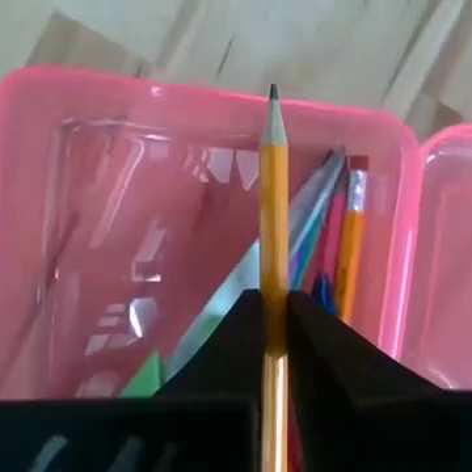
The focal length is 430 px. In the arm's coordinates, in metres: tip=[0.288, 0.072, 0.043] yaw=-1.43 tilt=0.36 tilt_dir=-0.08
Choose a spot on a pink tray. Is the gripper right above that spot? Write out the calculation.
Pink tray: pixel (20, 236)
Going straight down, the gripper lands at: (254, 284)
Offset right in the picture: about -0.085 m
Offset up in the picture: about 0.018 m
Picture right, in the arm's axes = (cos(yaw), sin(yaw)) = (cos(-1.43), sin(-1.43)) = (0.140, -0.990)
Picture up, in the arm's axes = (-sin(yaw), cos(yaw)) = (0.990, 0.140)
Move = offset right * picture right + offset up * picture up = -0.085 * (0.140, -0.990) + 0.018 * (0.990, 0.140) = (0.006, 0.087) m
New position = tip + move = (0.288, 0.072) + (0.006, 0.087) = (0.294, 0.159) m
Distance to move = sqrt(0.006^2 + 0.087^2) = 0.087 m
Lined up (within 0.02 m)? 0.087 >= 0.02, so no
